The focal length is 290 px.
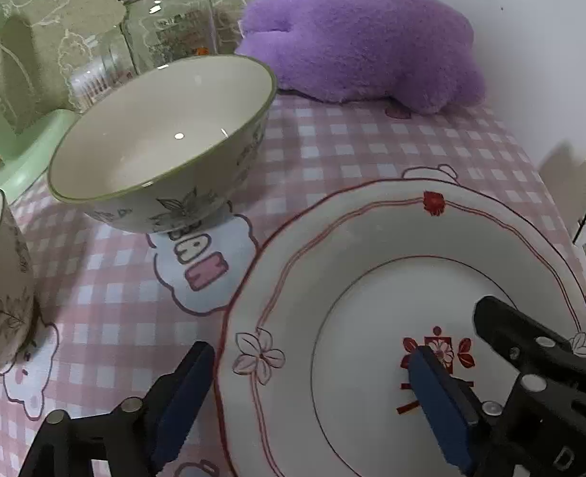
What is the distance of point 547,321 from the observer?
10.2 cm

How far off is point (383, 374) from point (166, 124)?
0.19 m

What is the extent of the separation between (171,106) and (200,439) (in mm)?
185

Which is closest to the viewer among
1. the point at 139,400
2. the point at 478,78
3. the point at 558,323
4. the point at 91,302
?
the point at 139,400

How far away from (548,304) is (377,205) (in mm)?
104

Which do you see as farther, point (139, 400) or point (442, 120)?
point (442, 120)

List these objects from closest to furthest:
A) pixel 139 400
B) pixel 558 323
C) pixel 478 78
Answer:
1. pixel 139 400
2. pixel 558 323
3. pixel 478 78

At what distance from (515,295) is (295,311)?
0.371 ft

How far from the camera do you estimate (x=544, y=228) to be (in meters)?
0.15

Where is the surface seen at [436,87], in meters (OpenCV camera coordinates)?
(0.116, -0.129, 0.200)

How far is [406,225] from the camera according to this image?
133 mm

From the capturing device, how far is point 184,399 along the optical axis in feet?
0.26

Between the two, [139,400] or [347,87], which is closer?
[139,400]

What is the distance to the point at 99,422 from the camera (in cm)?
6.0

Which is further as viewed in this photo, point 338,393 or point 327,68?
point 327,68

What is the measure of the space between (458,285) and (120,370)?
178 mm

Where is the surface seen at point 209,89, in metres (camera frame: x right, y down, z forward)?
(-0.052, -0.091, 0.158)

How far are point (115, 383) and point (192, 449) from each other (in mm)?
53

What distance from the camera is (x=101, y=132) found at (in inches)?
5.67

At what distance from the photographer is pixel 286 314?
0.11 m

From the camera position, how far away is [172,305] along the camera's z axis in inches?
5.54

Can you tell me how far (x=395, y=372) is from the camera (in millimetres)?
114

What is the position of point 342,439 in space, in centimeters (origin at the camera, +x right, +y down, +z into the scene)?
(2.0, 8.4, 10.1)
